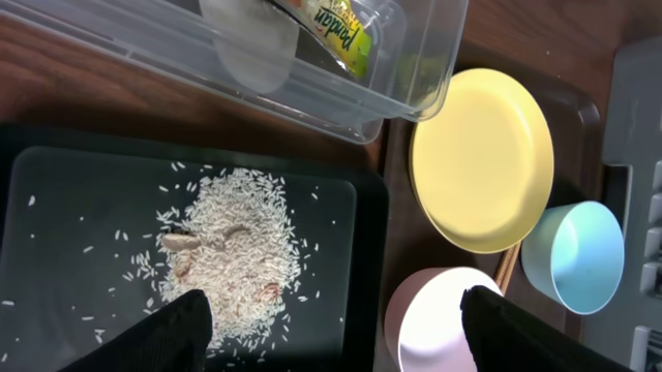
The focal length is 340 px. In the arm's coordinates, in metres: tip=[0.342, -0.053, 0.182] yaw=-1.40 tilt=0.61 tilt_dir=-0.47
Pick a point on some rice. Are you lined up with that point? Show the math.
Rice: at (233, 257)
Going straight down, the gripper lands at: (243, 234)
Offset right in the image ≈ -0.008 m
Offset up in the image ≈ -0.018 m
Image right, in the arm's axes = (cos(yaw), sin(yaw)) = (cos(-1.40), sin(-1.40)) = (0.170, -0.985)
Image up, in the arm's axes = (-sin(yaw), cos(yaw)) = (0.985, 0.170)
Move = offset right × image right + offset up × image up = -0.008 × (0.170, -0.985) + (-0.018) × (0.985, 0.170) = (-0.019, 0.005) m
Target = tip + move = (0.342, -0.053) + (-0.019, 0.005) = (0.323, -0.048) m
Length of the move = √((-0.019)² + 0.005²) = 0.01965 m
Lined up (within 0.02 m)? 0.01965 < 0.02, so yes
